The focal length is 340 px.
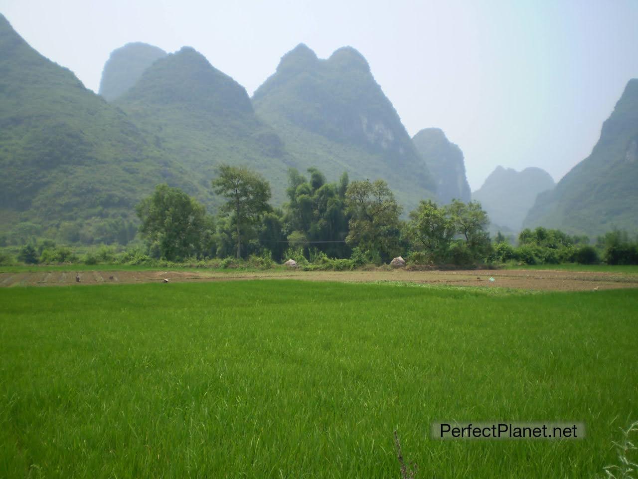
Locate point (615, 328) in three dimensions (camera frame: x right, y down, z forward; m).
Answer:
(5.69, 1.71, 6.58)

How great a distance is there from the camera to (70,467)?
209 cm

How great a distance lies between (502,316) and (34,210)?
89.0 m

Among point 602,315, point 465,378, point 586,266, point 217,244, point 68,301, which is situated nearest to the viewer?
point 465,378

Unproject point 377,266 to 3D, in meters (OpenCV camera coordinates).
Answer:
(6.25, 2.93, 36.94)

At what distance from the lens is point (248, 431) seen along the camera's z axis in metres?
2.51

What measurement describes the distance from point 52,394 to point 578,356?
243 inches

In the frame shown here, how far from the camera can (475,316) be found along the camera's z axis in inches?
317

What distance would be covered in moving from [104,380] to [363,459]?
9.75ft

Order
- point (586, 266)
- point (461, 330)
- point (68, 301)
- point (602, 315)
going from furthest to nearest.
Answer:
point (586, 266) > point (68, 301) > point (602, 315) > point (461, 330)

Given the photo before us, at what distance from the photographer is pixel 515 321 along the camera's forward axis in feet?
24.2

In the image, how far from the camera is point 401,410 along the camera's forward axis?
2.82m

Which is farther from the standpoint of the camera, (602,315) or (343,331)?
(602,315)

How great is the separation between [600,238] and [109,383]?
5316 centimetres

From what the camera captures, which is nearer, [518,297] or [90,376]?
[90,376]

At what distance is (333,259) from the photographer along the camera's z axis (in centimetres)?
4044

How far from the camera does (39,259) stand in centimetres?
4353

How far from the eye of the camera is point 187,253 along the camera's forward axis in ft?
142

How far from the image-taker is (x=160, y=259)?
44688mm

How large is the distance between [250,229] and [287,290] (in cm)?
3397

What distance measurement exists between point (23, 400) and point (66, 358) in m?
1.52

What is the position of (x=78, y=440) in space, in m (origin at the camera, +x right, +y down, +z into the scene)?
(-1.63, 1.36, 2.32)

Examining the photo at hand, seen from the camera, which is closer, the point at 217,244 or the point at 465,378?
the point at 465,378
